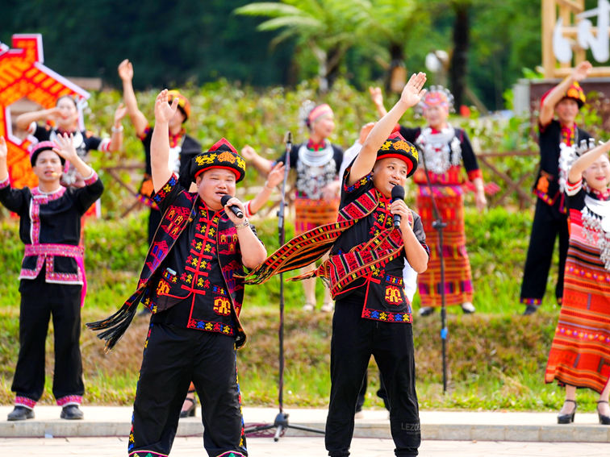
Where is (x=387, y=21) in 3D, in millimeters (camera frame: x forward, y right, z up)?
(48907, 2025, 5079)

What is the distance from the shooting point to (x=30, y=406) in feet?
51.9

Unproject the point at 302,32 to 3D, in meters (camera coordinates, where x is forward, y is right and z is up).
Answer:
(53.12, -0.08, 5.22)

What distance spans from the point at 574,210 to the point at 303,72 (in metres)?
55.3

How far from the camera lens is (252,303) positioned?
22.6m

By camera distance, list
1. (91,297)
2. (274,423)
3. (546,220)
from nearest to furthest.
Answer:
1. (274,423)
2. (546,220)
3. (91,297)

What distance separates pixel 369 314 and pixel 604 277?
3.91 m

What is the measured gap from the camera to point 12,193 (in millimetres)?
15328

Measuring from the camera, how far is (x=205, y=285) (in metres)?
11.2

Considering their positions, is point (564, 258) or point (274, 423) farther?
point (564, 258)

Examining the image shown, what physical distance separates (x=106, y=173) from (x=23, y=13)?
49325 mm

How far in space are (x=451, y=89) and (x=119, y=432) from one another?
118 ft

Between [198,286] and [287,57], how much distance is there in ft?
220

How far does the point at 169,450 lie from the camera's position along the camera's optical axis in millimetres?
11258

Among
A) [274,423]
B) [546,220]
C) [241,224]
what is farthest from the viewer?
[546,220]

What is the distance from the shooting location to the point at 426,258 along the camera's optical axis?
38.7ft

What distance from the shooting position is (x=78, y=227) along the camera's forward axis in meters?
15.8

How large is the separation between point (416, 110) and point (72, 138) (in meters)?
6.29

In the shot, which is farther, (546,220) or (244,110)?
(244,110)

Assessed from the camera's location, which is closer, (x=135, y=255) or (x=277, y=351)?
(x=277, y=351)

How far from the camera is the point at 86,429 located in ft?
51.2

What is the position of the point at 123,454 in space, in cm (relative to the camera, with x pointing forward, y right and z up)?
(1416, -129, -160)

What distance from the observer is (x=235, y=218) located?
35.8 feet
